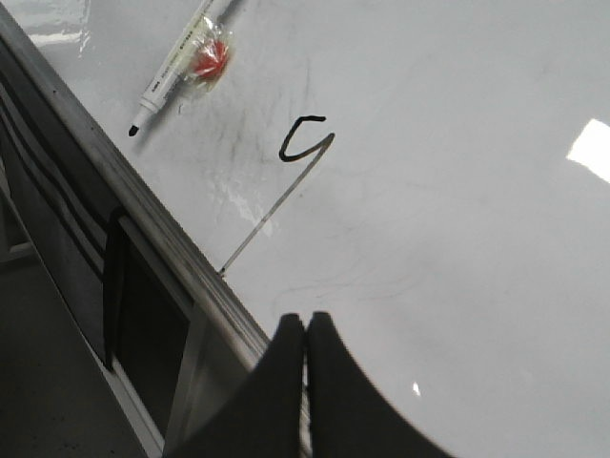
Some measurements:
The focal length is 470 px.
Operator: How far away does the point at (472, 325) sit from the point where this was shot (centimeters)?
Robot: The depth is 22.9cm.
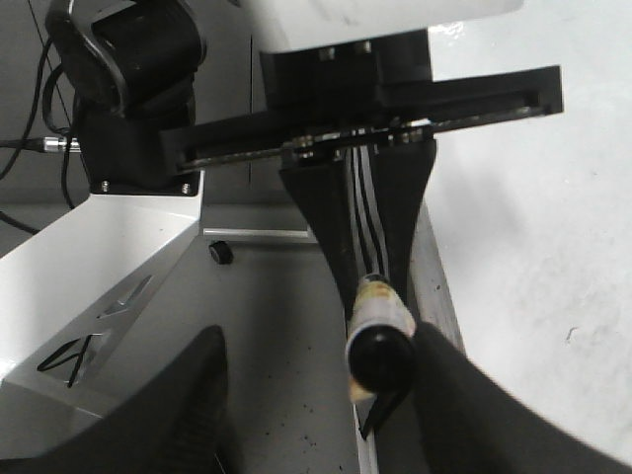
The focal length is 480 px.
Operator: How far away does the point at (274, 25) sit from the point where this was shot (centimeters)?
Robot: The depth is 11.8cm.
